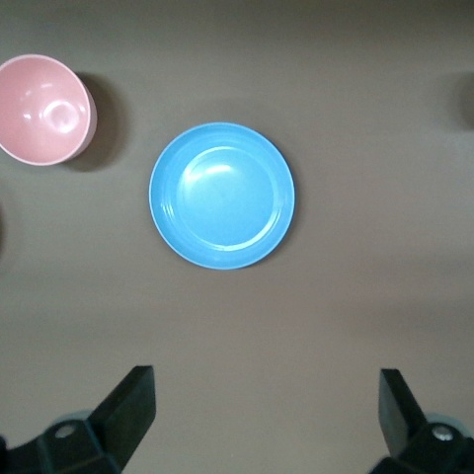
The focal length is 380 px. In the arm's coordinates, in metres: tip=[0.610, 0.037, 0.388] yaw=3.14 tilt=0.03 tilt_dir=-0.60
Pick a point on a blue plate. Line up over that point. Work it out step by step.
Blue plate: at (221, 195)
Going straight down, the gripper lands at: (292, 253)
Offset right in the image ≈ -0.098 m
Offset up in the image ≈ 0.085 m
Image right, in the arm's axes = (cos(yaw), sin(yaw)) = (cos(3.14), sin(3.14)) = (-1.000, 0.002)
Image up, in the arm's axes = (-sin(yaw), cos(yaw)) = (-0.002, -1.000)
Move = offset right × image right + offset up × image up = -0.098 × (-1.000, 0.002) + 0.085 × (-0.002, -1.000) = (0.098, -0.085) m
Goal = tip + move = (0.610, 0.037) + (0.098, -0.085) = (0.708, -0.048) m
Distance to move = √(0.098² + (-0.085)²) = 0.130 m
Lined up already (within 0.02 m)? 0.130 ≥ 0.02, so no
